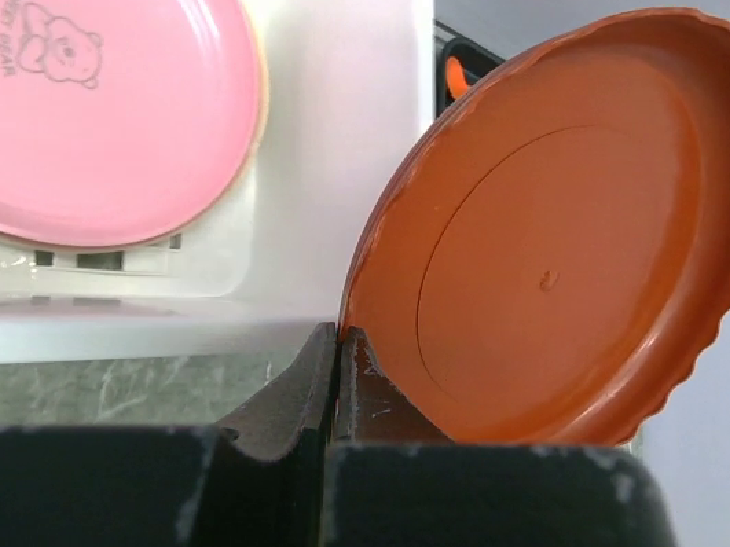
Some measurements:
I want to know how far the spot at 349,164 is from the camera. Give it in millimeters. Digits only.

294

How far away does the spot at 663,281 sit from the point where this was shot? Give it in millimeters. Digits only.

218

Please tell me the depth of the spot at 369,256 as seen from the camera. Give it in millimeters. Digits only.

134

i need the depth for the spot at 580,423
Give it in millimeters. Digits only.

223

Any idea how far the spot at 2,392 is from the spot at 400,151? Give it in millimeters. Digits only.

246

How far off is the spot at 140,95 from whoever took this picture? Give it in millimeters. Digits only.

293

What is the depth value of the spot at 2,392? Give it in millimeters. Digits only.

285

